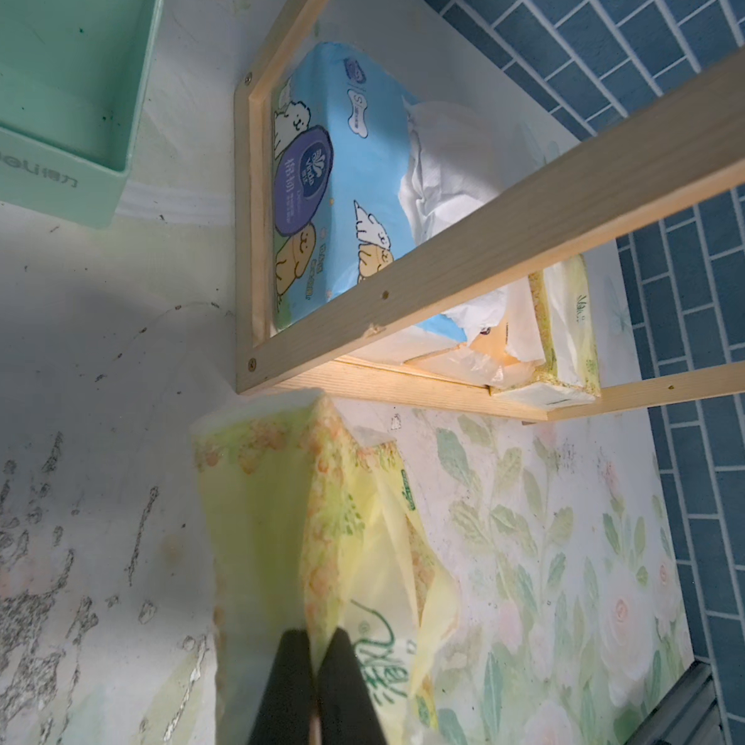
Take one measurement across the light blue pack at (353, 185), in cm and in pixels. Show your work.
Physical size ~ 6.8 cm
Edges: (273, 185), (399, 186)
Size in pixels = sqrt((399 - 273)**2 + (186 - 185)**2) = 126 px
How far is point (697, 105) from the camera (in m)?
0.080
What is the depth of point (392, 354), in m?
0.254
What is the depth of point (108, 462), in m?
0.189
